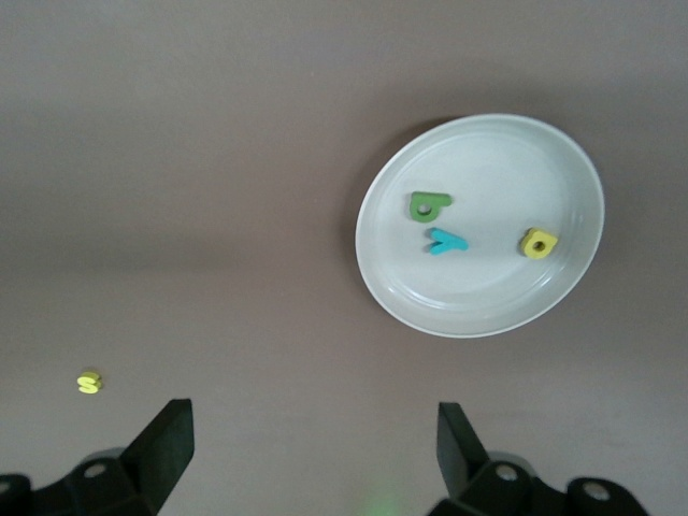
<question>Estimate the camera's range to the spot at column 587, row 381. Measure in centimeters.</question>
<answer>It's about 44.0cm away.</answer>
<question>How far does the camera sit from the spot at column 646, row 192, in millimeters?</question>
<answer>343mm, roughly.</answer>
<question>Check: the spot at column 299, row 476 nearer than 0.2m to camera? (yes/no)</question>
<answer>No</answer>
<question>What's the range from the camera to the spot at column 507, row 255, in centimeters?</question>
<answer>Estimated at 36.8cm.</answer>
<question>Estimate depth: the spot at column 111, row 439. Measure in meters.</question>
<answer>It's roughly 0.503m from the lens.</answer>
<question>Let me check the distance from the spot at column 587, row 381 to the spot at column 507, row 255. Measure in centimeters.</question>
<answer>That's roughly 19.0cm.</answer>
